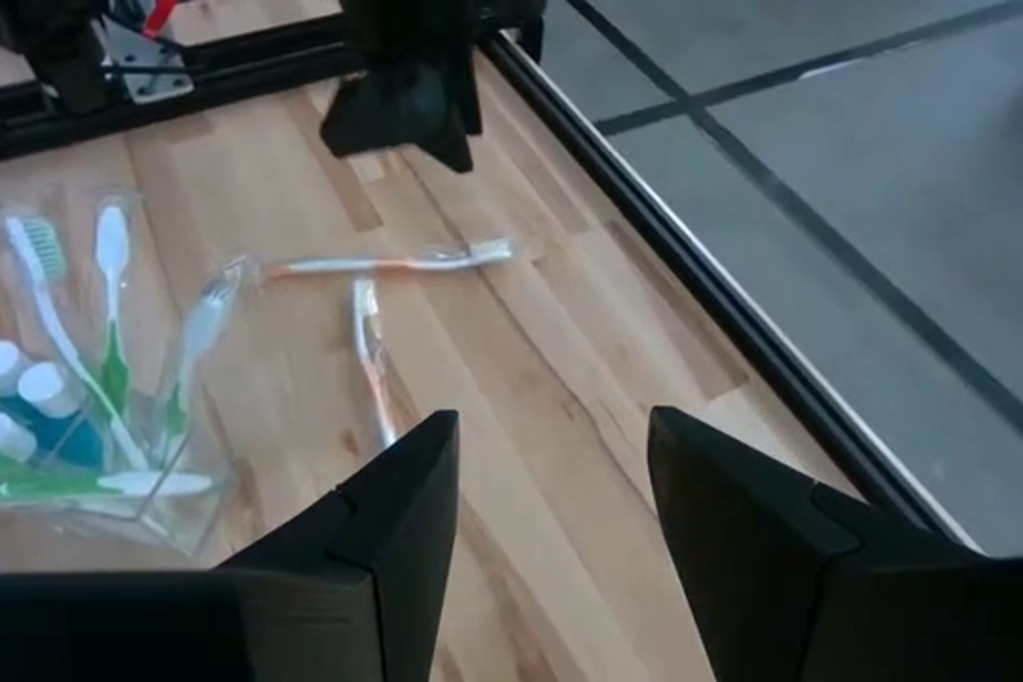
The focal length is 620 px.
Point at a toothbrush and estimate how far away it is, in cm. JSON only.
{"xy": [112, 220], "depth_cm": 28.1}
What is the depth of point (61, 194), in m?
0.495
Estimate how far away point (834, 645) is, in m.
0.061
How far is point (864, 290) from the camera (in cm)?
161.1
